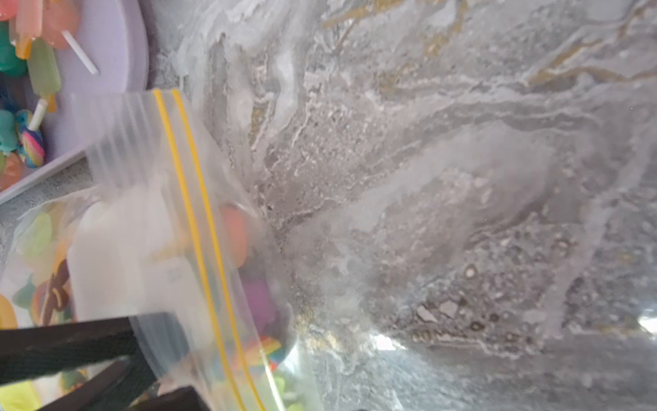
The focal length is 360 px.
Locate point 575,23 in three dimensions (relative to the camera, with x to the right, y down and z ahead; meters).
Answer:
(0.056, -0.038, 0.086)

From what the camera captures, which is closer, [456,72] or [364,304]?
[456,72]

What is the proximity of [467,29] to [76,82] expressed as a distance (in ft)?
0.534

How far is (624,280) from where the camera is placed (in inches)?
3.47

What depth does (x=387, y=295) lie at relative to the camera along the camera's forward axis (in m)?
0.115

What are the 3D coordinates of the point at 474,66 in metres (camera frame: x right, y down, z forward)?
(0.037, -0.033, 0.096)

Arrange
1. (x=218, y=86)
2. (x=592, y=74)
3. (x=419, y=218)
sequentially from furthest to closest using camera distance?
(x=218, y=86) > (x=419, y=218) > (x=592, y=74)

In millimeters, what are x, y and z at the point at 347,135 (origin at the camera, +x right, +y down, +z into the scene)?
(6, -20, 114)

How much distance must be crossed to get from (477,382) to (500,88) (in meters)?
0.077

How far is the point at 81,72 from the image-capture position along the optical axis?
0.160m

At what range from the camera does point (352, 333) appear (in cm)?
12.3

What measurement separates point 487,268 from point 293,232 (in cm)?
6.2

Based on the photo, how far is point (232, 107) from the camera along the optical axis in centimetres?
13.1

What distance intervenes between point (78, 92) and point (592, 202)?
0.196 m

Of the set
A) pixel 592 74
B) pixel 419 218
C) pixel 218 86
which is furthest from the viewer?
pixel 218 86

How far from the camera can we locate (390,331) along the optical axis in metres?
0.117

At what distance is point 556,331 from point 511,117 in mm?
53

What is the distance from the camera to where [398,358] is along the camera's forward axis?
0.116 metres

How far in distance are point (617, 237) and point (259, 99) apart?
0.352 feet

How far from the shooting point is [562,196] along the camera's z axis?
0.091 metres

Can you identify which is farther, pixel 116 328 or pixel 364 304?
pixel 364 304

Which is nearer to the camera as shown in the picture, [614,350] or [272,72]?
[614,350]

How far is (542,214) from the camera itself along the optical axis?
0.094 m
